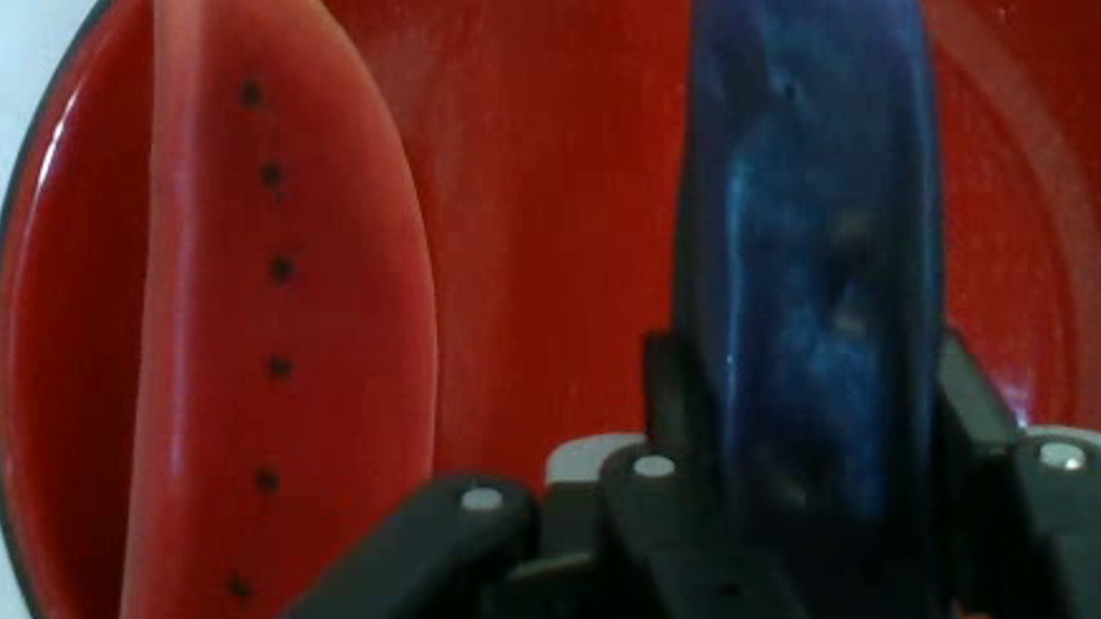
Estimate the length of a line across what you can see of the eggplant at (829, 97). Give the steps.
True size ≈ 2.5 cm
Opposite edges: (691, 102), (936, 94)
Size in the image = √((936 − 691)² + (102 − 94)²) = 245 px
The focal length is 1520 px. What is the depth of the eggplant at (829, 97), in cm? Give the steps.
Distance = focal length × true size ÷ size in the image = 1520 × 2.5 ÷ 245 = 15.5 cm
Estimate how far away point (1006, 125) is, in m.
0.315
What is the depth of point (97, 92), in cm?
30.6
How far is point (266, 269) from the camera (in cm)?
26.5
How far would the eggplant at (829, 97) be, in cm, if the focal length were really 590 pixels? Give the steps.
Distance = focal length × true size ÷ size in the image = 590 × 2.5 ÷ 245 = 6.0 cm
